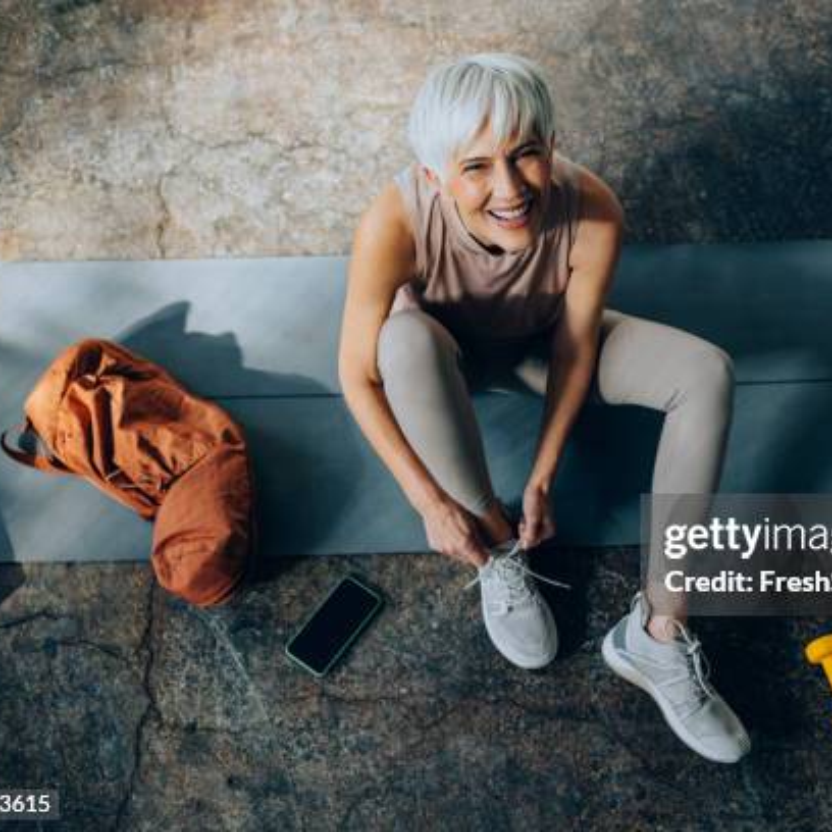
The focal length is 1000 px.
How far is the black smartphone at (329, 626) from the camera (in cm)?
207.8
